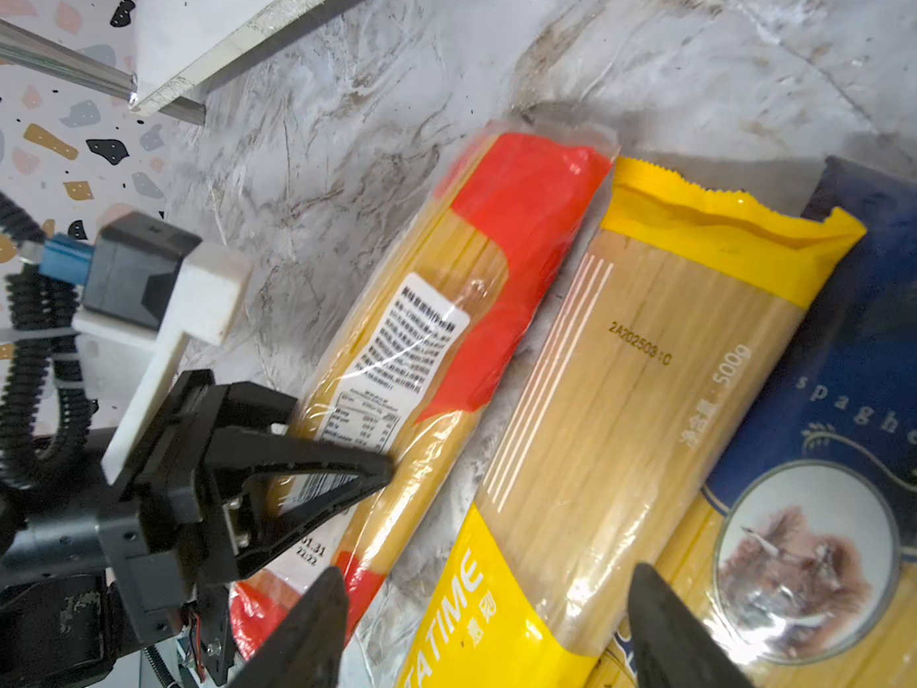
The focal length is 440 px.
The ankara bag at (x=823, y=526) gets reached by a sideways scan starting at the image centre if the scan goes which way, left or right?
Right
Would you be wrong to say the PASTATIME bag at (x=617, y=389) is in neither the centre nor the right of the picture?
Yes
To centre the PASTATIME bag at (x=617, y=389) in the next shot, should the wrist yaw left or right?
Right
